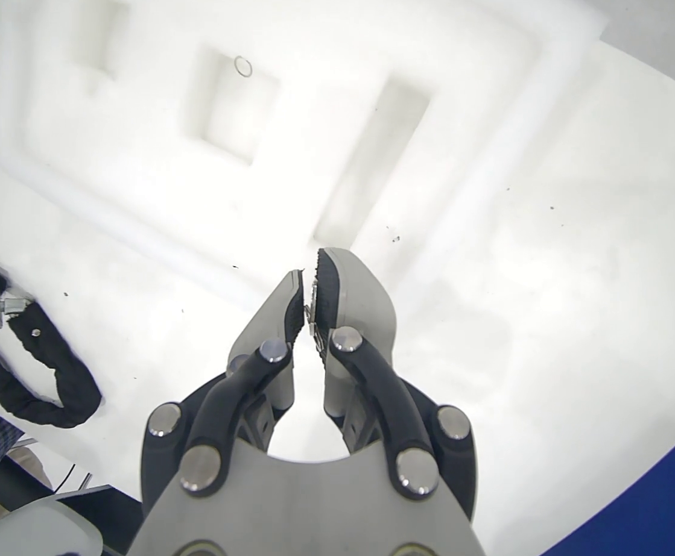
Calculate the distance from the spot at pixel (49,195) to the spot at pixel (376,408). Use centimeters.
24.0
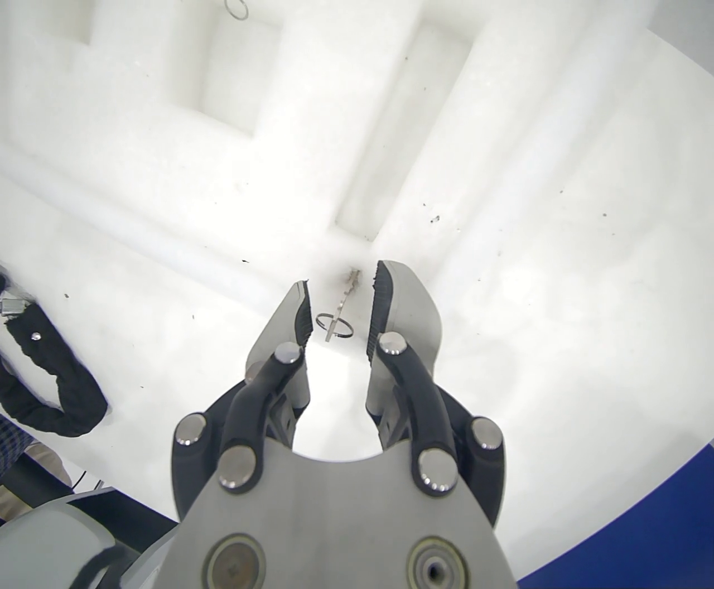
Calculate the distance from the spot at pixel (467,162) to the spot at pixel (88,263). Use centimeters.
28.0
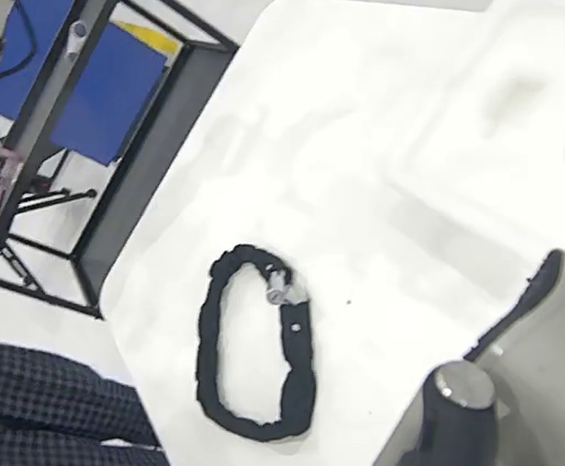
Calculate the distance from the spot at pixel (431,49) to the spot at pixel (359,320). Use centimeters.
29.4
